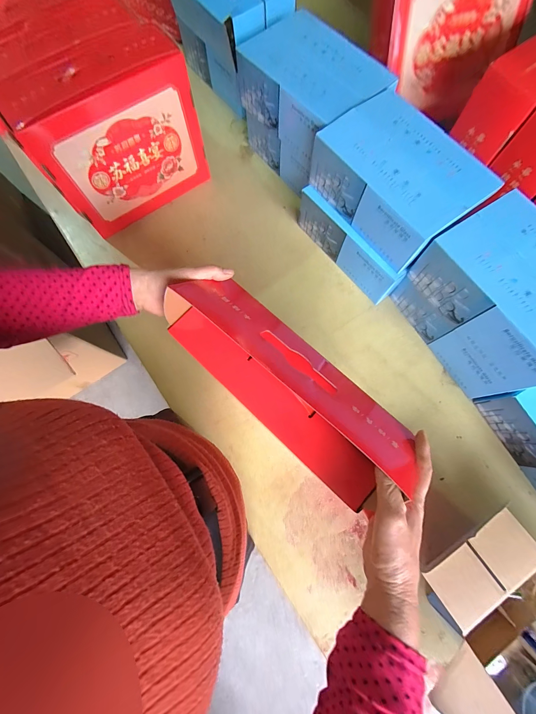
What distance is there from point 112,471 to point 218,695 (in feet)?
4.891

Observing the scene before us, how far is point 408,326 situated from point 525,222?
0.268 meters

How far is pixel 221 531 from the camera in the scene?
1.091 ft

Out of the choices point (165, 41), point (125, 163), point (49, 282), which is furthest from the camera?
point (125, 163)

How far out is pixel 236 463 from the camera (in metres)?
0.605

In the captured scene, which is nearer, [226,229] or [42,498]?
[42,498]

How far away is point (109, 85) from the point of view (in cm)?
49.1

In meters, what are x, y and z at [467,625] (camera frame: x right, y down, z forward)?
(0.309, 0.415, 0.440)

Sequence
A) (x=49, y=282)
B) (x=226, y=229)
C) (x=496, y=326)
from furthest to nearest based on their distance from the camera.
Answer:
(x=226, y=229) > (x=496, y=326) > (x=49, y=282)

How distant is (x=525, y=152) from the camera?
0.550 metres

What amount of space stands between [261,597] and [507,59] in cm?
170.9

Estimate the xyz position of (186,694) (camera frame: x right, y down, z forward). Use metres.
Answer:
(-0.052, 0.214, 0.181)

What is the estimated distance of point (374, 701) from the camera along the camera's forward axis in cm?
21.8

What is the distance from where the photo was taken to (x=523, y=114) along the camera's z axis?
1.684 feet

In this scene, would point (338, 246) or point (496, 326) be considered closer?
point (496, 326)

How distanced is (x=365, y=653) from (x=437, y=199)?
0.622 m

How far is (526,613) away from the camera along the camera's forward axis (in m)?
0.503

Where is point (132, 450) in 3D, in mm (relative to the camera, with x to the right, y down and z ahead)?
(-116, 80, 244)

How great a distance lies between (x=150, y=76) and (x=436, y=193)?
1.815ft

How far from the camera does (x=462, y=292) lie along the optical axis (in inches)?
19.52

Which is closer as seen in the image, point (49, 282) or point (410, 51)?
point (49, 282)

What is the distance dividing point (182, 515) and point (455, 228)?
58.5cm

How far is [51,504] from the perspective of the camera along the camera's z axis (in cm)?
17.8
